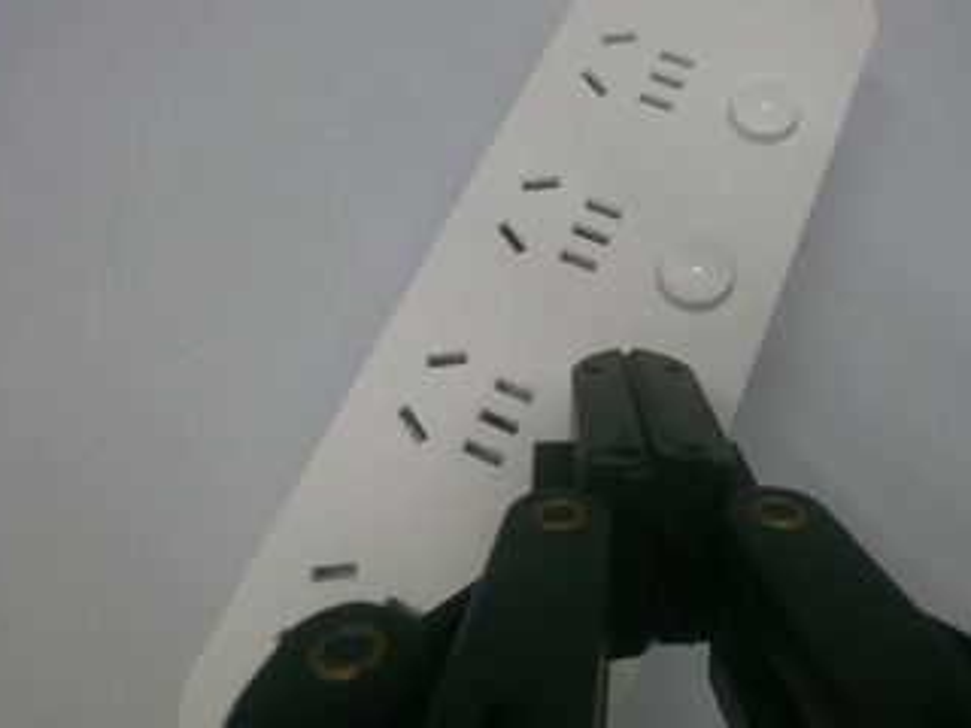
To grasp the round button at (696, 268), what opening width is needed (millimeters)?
14 millimeters
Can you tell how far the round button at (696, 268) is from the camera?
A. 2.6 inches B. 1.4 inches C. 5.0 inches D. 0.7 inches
C.
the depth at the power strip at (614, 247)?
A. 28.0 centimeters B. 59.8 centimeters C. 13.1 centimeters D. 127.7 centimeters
C.
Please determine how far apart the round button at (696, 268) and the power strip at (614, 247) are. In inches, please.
0.7 inches
